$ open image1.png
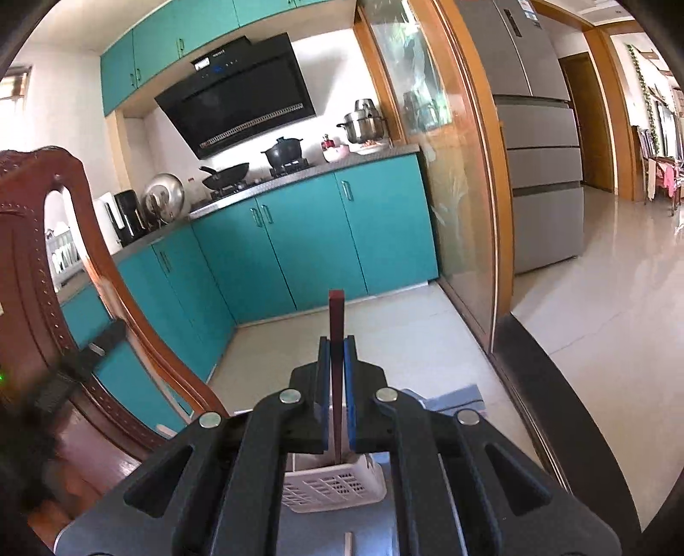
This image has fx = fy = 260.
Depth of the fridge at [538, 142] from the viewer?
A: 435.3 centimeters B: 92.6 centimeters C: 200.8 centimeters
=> B
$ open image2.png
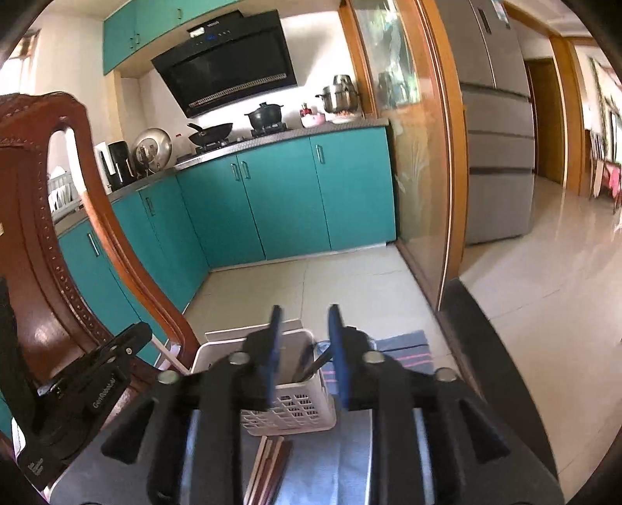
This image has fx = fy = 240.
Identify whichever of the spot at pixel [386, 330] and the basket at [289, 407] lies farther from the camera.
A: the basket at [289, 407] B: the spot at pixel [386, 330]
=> B
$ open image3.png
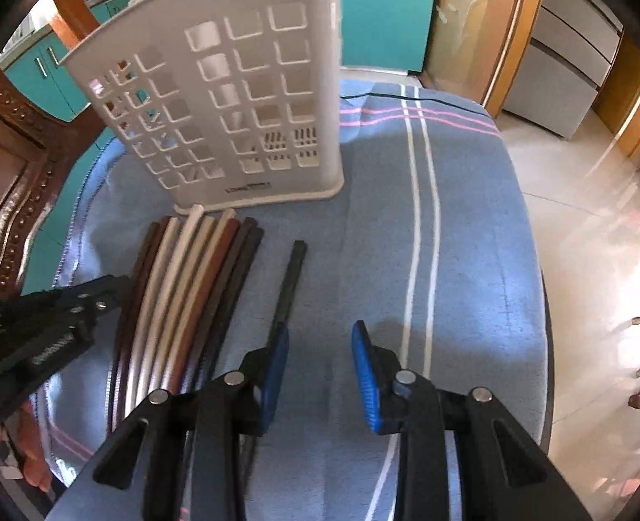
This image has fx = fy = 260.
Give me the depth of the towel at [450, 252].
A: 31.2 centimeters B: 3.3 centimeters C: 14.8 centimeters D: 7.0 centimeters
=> C
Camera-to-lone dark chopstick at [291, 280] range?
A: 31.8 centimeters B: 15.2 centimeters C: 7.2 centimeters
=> B
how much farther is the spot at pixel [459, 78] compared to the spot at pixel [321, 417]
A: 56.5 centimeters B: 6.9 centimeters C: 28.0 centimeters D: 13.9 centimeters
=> A
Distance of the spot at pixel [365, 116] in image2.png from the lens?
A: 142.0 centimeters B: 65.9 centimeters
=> A
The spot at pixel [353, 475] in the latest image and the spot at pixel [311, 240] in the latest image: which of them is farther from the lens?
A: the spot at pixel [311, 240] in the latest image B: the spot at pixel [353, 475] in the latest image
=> A
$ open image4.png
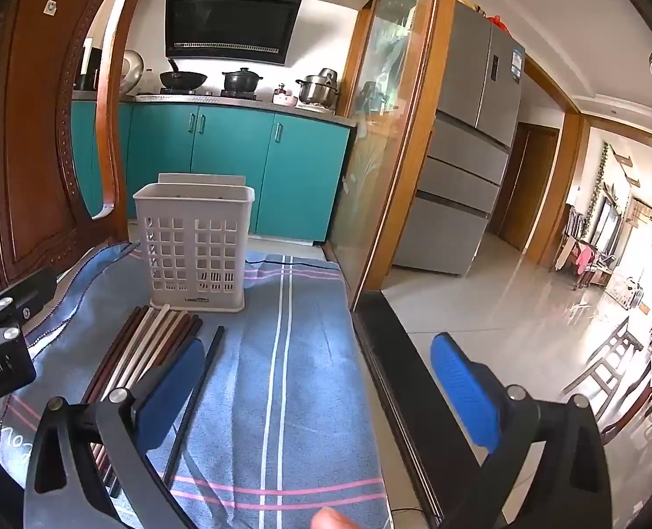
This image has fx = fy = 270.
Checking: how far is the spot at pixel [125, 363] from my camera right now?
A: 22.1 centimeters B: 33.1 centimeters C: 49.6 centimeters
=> A
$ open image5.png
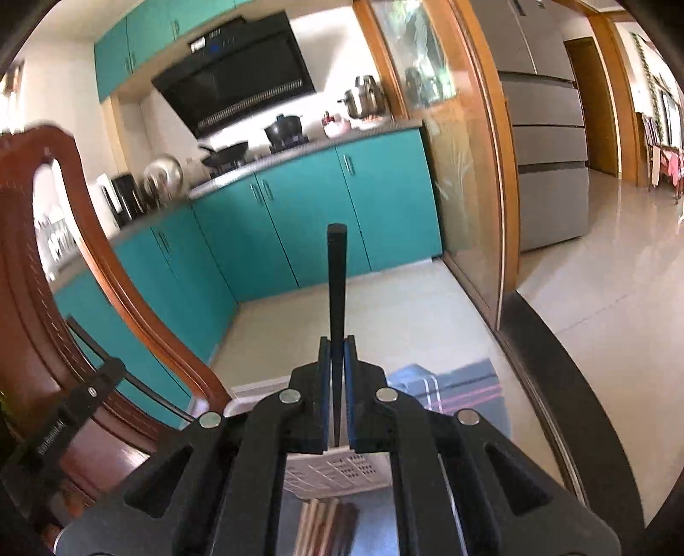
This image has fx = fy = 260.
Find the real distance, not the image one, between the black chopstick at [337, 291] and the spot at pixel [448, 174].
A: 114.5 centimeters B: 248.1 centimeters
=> A
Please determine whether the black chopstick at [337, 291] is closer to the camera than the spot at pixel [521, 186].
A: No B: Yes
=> B
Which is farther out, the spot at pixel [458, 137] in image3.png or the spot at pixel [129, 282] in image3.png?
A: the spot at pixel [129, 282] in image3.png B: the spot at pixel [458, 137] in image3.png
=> B
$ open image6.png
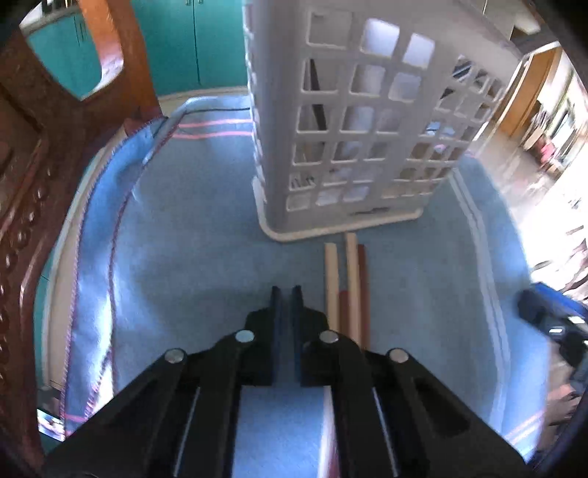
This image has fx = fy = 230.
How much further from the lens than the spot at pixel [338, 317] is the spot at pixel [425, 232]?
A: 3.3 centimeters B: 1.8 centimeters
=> A
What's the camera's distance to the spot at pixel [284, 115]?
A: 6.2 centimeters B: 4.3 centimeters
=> A
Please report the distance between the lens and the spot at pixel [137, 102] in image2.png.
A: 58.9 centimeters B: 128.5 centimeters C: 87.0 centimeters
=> B
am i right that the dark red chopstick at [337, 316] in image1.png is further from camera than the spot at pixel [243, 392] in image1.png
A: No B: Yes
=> A
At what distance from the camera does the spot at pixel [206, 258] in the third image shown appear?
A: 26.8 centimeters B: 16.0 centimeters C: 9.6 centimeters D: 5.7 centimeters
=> B
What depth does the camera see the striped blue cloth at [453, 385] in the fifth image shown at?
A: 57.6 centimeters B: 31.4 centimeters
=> B
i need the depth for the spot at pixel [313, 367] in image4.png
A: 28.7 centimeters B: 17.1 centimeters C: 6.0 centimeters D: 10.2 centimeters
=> A
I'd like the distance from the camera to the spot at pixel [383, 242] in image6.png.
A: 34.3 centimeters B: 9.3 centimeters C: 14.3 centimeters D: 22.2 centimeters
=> C
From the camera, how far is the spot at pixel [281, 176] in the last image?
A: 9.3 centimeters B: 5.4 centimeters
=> A
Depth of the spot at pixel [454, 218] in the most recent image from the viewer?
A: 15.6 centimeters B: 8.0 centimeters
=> A
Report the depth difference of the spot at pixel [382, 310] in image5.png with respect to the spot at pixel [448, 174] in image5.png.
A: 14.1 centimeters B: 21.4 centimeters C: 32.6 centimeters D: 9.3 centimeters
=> B
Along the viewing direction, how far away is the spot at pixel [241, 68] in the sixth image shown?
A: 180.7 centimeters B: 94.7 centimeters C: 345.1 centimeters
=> B
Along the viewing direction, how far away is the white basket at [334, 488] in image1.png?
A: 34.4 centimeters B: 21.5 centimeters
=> B
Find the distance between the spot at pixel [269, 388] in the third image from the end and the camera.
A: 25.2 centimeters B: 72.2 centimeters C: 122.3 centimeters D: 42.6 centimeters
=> A
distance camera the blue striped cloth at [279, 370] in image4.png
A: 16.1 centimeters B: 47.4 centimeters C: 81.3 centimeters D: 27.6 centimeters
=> D
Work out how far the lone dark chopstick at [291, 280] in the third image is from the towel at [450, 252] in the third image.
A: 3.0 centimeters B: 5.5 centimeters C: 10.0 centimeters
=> C
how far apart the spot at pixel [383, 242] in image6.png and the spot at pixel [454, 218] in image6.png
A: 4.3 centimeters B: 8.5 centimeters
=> B
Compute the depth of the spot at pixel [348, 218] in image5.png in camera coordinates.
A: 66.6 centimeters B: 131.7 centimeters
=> B
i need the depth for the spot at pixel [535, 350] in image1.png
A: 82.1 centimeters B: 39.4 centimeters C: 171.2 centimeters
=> A
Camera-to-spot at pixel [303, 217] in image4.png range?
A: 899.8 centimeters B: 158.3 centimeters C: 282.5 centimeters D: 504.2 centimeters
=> B
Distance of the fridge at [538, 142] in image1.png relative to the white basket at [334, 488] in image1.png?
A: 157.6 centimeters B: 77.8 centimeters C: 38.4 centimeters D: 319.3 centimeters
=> A
